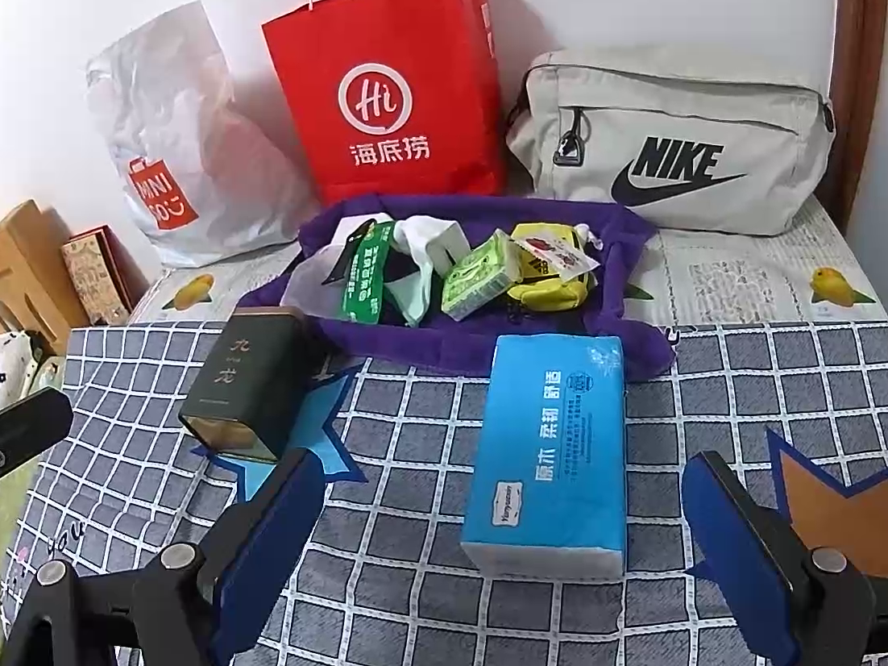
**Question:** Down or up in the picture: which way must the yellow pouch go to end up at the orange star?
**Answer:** down

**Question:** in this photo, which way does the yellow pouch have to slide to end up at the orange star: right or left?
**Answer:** right

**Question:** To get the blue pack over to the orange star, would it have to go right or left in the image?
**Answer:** right

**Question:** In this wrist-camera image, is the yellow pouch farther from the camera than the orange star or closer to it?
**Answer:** farther

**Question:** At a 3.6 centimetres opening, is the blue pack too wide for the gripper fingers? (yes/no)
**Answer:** yes

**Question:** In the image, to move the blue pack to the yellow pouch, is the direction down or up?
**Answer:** up

